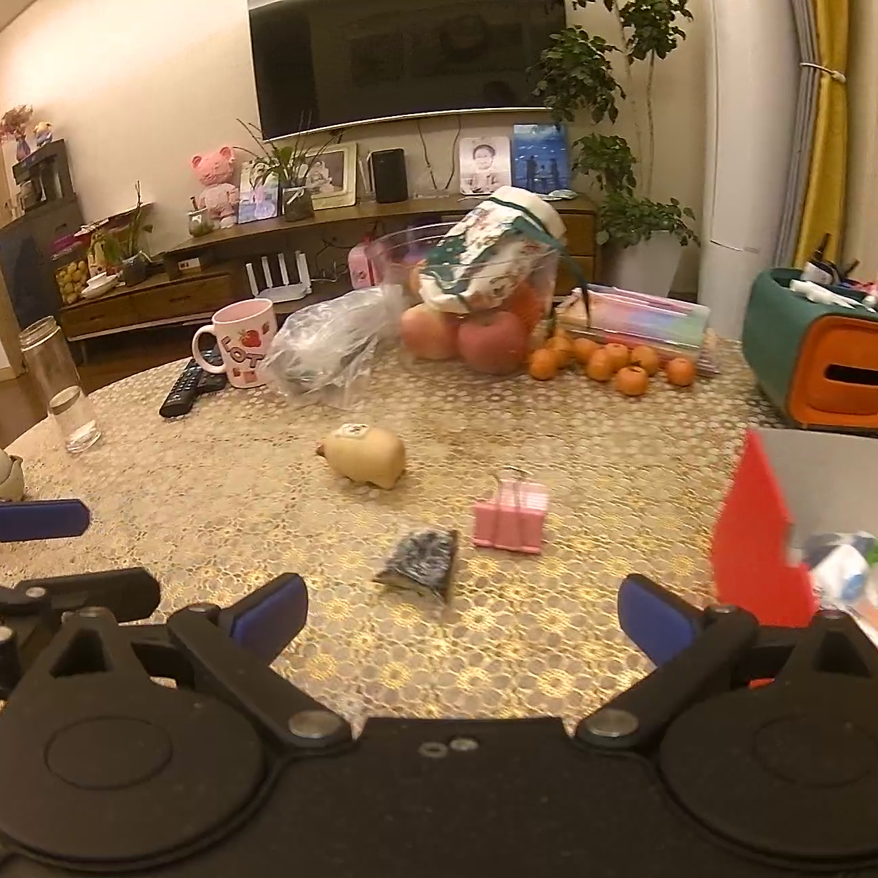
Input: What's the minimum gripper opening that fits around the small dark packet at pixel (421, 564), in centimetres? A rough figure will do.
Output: 4 cm
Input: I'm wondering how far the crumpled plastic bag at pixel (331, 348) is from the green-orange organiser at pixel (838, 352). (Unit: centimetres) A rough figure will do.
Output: 52 cm
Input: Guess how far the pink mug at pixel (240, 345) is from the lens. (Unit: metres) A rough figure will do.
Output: 0.55 m
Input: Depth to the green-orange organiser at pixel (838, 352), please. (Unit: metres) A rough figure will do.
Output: 0.37 m
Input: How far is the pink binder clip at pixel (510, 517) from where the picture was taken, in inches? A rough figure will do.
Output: 14 in
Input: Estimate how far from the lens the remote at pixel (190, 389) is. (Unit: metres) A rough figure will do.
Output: 0.58 m
